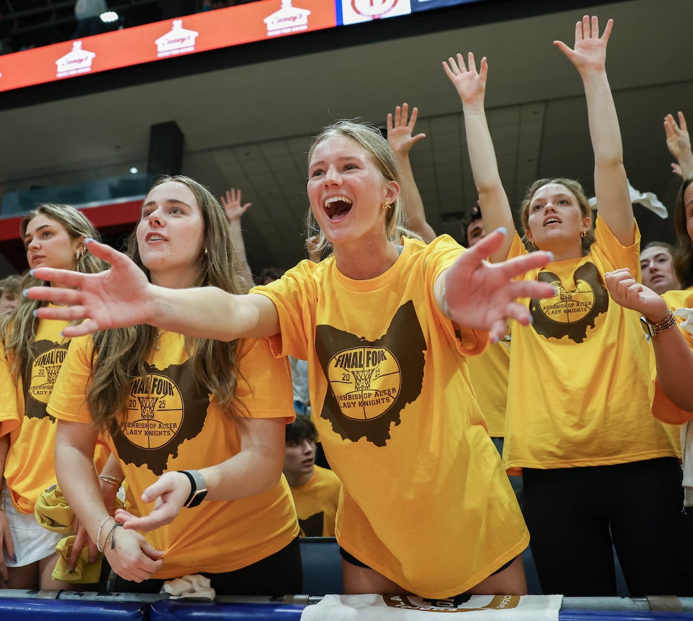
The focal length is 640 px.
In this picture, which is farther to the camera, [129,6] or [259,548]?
[129,6]

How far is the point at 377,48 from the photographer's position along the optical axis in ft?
20.2

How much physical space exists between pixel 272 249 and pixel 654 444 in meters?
9.07

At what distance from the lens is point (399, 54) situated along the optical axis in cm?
627

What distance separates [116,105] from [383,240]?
661cm

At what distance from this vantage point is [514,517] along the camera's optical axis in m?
1.38

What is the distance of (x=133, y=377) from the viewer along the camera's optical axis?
157 cm

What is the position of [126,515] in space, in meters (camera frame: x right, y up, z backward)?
(-0.41, -0.39, -1.21)

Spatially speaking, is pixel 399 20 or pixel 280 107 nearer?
pixel 399 20

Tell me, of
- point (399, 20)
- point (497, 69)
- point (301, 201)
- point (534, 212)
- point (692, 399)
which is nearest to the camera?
point (692, 399)

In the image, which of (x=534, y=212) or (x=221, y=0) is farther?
(x=221, y=0)

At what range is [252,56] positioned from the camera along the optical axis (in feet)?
19.3

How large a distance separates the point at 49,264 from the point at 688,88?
6.97 meters

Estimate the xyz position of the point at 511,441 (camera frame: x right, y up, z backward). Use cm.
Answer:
(48, -38, -186)

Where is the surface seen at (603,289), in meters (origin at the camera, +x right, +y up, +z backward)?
(0.78, 0.07, -1.96)

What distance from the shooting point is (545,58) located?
21.1ft

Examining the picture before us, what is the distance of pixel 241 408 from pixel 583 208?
1.41 metres

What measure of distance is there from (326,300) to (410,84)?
5.83 meters

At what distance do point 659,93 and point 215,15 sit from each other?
4.73m

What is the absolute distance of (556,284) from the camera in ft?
6.70

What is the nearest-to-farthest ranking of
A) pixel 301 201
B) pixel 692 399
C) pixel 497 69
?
pixel 692 399, pixel 497 69, pixel 301 201

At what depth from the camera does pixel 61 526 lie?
1662 millimetres

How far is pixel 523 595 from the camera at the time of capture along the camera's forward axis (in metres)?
1.31
